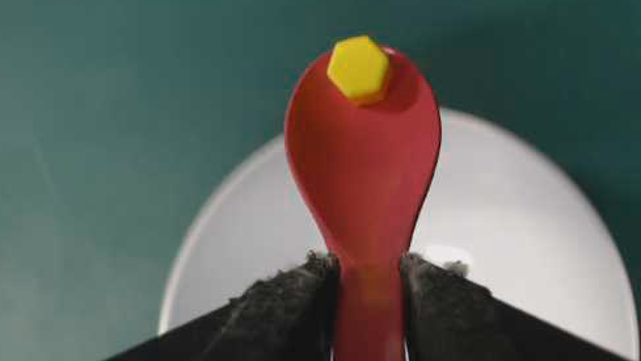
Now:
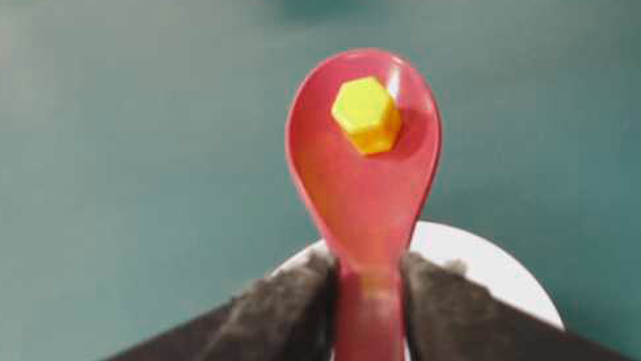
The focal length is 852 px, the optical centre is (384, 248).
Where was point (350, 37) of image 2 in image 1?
out of view
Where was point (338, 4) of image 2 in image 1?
out of view
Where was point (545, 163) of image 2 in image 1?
out of view
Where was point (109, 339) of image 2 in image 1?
[31, 217]
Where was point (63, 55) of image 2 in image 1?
out of view
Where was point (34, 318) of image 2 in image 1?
out of view
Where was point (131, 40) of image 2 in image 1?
out of view
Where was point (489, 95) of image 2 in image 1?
out of view
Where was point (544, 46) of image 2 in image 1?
out of view
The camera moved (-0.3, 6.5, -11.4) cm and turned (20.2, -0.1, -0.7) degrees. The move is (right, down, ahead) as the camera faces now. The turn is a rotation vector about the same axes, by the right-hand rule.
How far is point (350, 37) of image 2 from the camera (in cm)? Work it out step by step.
Match in image 1: out of view, so can't triangulate
Depth ≈ 55.6 cm
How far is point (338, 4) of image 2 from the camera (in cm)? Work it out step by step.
Match in image 1: out of view, so can't triangulate
Depth ≈ 57.3 cm
